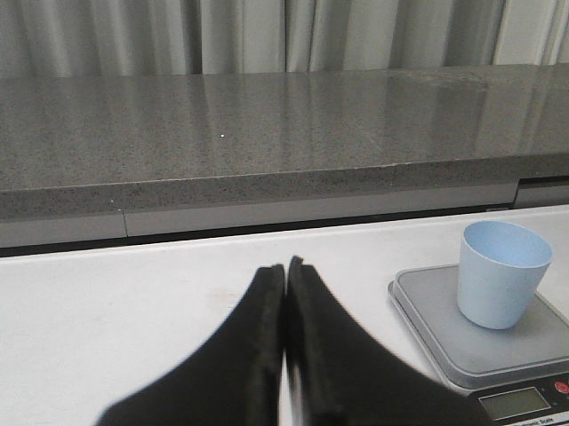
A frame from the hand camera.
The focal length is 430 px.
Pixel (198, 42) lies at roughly 1096 mm from the camera.
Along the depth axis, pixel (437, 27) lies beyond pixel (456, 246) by 592 mm.
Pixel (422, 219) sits 659 mm from the camera.
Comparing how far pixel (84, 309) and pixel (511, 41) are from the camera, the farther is pixel (511, 41).
